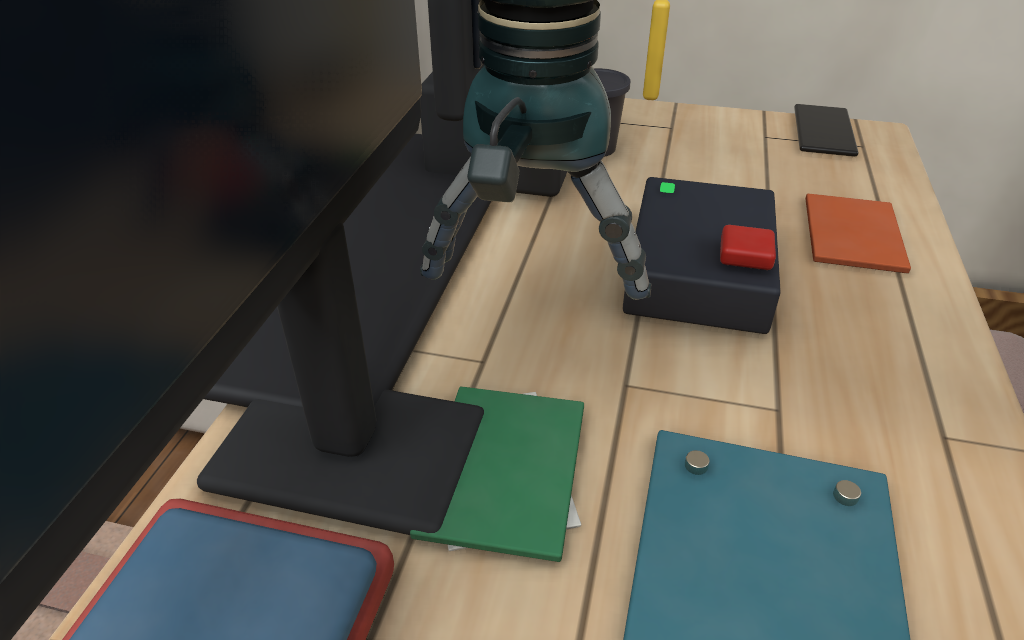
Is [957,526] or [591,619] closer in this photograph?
[591,619]

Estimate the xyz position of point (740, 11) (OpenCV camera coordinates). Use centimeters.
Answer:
(46.0, -62.1, 149.1)

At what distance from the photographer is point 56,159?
0.216 meters

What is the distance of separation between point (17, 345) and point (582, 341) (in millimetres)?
479

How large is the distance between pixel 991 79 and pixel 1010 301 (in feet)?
1.688

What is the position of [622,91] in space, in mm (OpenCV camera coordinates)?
(129, -266, 862)

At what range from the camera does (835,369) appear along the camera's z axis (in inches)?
24.30

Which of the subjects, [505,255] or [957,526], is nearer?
[957,526]

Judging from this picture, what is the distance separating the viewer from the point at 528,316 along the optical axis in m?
0.673

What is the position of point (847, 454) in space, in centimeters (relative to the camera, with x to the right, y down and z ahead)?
(24.7, 9.9, 54.6)

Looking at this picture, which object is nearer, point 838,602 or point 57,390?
point 57,390

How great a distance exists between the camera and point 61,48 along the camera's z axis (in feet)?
0.697

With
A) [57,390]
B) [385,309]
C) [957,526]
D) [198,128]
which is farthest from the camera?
[385,309]

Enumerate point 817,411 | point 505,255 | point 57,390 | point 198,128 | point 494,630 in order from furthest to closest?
1. point 505,255
2. point 817,411
3. point 494,630
4. point 198,128
5. point 57,390

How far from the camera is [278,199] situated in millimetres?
342

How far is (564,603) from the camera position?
1.490 feet

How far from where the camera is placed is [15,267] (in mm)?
208

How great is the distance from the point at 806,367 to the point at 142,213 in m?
0.527

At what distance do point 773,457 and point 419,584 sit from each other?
26.3cm

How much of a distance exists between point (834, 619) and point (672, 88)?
4.513 feet

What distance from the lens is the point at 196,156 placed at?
0.279 metres

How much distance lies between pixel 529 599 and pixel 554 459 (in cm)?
10.4

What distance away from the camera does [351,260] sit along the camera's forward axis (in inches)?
28.05
